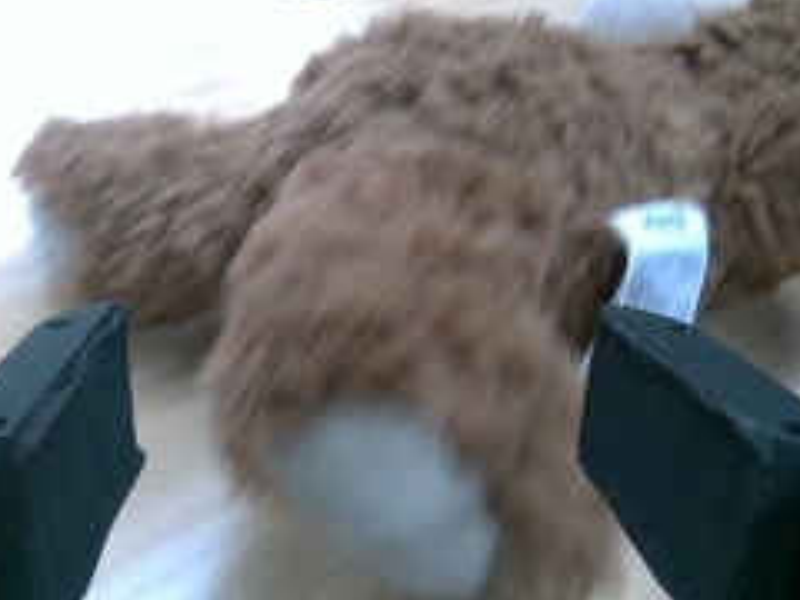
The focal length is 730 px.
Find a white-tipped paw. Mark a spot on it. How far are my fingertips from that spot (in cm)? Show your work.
Where the fingertips would meet: at (345, 332), depth ~ 10.8 cm
White-tipped paw: at (391, 505), depth ~ 14.2 cm
Ahead = object depth - fingertip depth = 14.2 - 10.8 = 3.4 cm
Right of the fingertips ~ 1.1 cm
Down from the fingertips ~ 3.2 cm
Total distance = sqrt(ahead**2 + right**2 + down**2) = sqrt(3.4**2 + 1.1**2 + 3.2**2) = 4.8 cm
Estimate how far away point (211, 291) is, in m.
0.233
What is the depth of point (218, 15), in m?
0.409
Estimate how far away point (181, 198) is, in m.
0.222
